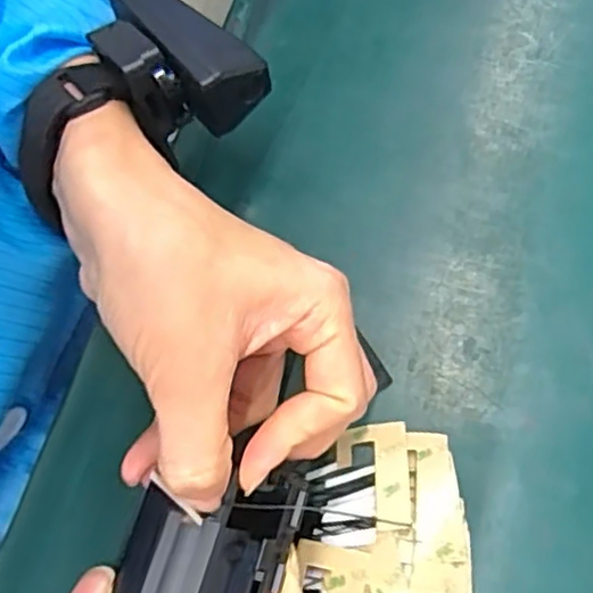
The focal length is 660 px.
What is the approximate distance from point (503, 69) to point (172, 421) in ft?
0.76

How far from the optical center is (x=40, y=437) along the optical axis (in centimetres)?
33.5

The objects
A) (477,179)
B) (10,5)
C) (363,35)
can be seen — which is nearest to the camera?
(10,5)

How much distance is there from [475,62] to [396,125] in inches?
2.22

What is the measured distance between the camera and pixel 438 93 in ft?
1.06

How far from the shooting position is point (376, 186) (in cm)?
32.0

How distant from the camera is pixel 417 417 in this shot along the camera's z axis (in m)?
0.29

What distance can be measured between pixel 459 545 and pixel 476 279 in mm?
108

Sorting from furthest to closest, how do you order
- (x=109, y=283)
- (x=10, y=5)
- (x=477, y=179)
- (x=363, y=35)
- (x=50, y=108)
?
1. (x=363, y=35)
2. (x=477, y=179)
3. (x=10, y=5)
4. (x=50, y=108)
5. (x=109, y=283)

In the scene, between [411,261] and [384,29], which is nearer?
[411,261]

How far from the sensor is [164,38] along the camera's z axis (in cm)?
24.7

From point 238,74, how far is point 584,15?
0.20 meters

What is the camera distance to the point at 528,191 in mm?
304

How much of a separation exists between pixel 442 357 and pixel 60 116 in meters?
0.18

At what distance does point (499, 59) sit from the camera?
12.64 inches

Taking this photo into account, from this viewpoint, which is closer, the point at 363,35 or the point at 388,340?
the point at 388,340

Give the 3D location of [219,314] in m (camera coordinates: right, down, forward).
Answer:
(-0.022, 0.004, 0.219)

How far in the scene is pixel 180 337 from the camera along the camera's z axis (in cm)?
21.5

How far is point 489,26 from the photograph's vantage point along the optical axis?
12.84 inches

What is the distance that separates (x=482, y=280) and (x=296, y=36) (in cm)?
16.3

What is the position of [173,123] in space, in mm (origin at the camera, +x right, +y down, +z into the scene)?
(-47, -68, 265)

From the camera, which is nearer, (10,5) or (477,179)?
(10,5)

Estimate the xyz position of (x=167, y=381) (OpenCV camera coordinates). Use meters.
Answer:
(-0.036, 0.023, 0.216)
